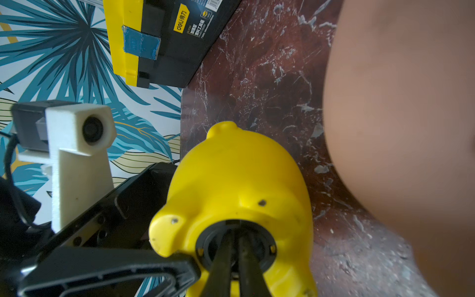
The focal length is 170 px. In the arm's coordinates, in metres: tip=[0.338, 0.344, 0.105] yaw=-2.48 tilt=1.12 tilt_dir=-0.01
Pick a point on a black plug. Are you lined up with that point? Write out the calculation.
Black plug: at (265, 236)
Going straight down, the gripper lands at: (326, 218)
Error right in the image ≈ 0.020 m, ignoring height (the point only appears left of the landing spot because of the viewpoint)
Error up in the image ≈ 0.007 m, ignoring height (the point only appears below the landing spot because of the viewpoint)
Image right, in the arm's axes = (cos(yaw), sin(yaw)) = (cos(-2.48), sin(-2.48)) = (-0.789, -0.614)
Image up, in the arm's axes = (-sin(yaw), cos(yaw)) = (0.614, -0.789)
Move = error right × image right + error up × image up = 0.020 × (-0.789, -0.614) + 0.007 × (0.614, -0.789) = (-0.011, -0.018) m
Target = tip + move = (0.338, 0.344) + (-0.011, -0.018) = (0.327, 0.326) m
Length of the move = √((-0.011)² + (-0.018)²) = 0.021 m
Lined up (within 0.02 m)? 0.021 ≥ 0.02, so no
